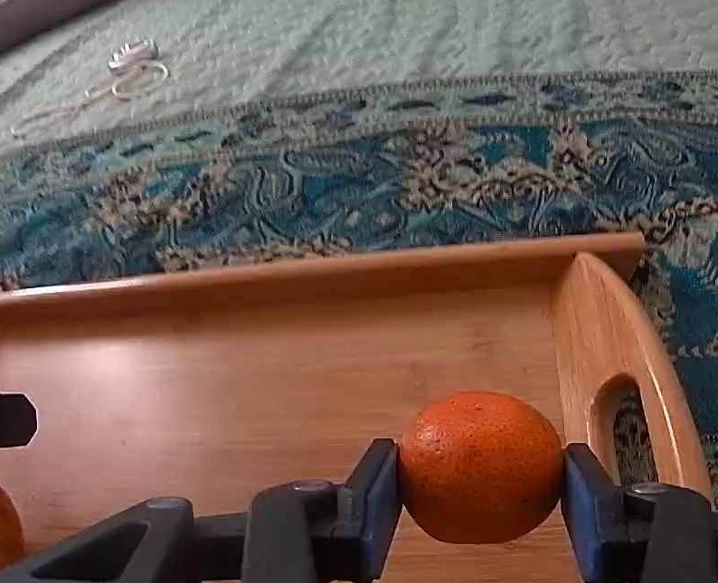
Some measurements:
Q: Compute the norm of the vector from the orange at (481, 469) to point (624, 322).
a: 1.6 inches
b: 4.8 inches
c: 2.8 inches
A: b
Q: Compute the norm of the vector from point (166, 557) to point (114, 76).
a: 29.4 inches
b: 19.5 inches
A: a
Q: Compute the norm of the vector from point (618, 179) to point (663, 124).
a: 2.8 inches
b: 2.0 inches
A: a
Q: Compute the norm of the vector from point (46, 60) to point (593, 292).
a: 36.2 inches
b: 25.3 inches
A: a
Q: Depth estimate for the orange at (481, 469), please.
a: 1.9 inches
b: 4.9 inches
c: 7.9 inches
d: 3.0 inches
A: b
Q: Checking: how far is point (114, 76) from my camera right now?
a: 13.7 inches
b: 28.3 inches
A: b
Q: Farther one, point (166, 557) or point (593, 292)?
a: point (166, 557)
b: point (593, 292)
A: b
